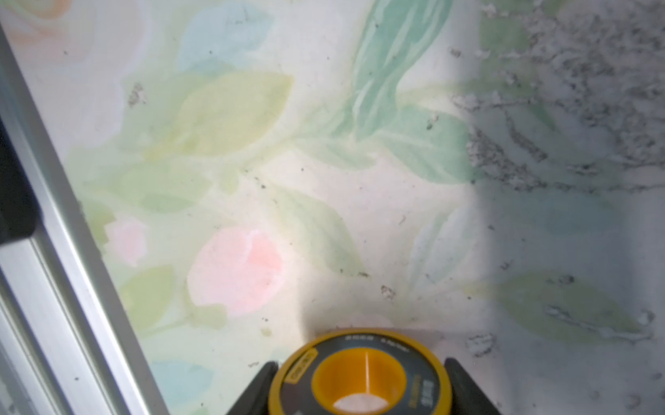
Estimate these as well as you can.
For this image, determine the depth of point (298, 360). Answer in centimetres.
approximately 8.8 centimetres

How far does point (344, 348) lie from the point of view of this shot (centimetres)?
approximately 9.0 centimetres

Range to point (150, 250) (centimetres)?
approximately 11.7 centimetres

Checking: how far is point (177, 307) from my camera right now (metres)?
approximately 0.120 metres

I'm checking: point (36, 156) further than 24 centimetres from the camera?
nope

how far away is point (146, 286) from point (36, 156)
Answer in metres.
approximately 0.063 metres

